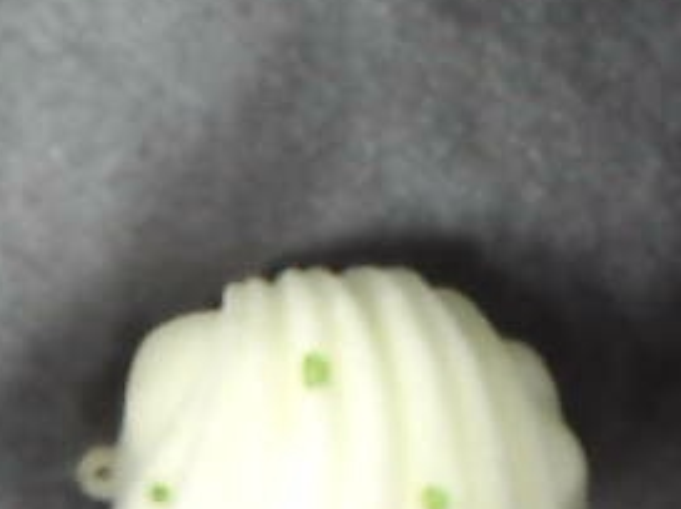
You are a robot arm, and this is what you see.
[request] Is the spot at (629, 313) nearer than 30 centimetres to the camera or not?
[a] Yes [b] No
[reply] a
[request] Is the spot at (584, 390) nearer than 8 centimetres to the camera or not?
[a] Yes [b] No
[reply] b
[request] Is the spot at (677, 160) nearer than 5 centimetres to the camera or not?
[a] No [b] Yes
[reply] a
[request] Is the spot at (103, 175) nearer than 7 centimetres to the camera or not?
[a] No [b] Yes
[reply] a
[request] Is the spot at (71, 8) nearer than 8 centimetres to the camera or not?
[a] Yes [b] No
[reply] b
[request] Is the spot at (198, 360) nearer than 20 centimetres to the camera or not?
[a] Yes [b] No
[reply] a
